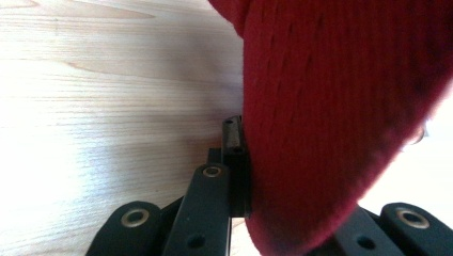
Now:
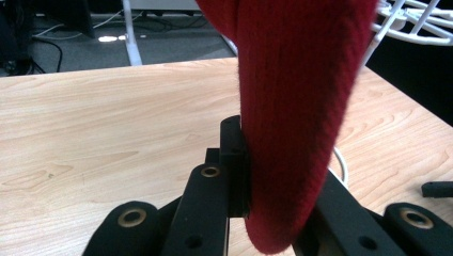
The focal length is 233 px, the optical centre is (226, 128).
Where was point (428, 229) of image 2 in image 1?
on the gripper
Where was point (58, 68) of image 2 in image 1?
out of view
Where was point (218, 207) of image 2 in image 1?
on the gripper
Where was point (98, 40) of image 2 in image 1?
out of view
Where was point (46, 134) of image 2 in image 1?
out of view
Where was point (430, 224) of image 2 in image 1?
on the gripper
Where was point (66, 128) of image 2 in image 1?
out of view
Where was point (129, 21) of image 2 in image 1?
out of view
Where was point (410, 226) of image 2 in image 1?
on the gripper
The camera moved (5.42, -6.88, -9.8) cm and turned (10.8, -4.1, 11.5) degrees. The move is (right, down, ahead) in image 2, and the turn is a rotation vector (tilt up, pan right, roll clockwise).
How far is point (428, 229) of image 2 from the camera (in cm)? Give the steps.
In image 1: it moves with the camera, so can't triangulate
Depth by eye ~ 5.3 cm
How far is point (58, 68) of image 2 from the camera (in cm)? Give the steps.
In image 1: out of view, so can't triangulate
Depth by eye ~ 128.3 cm
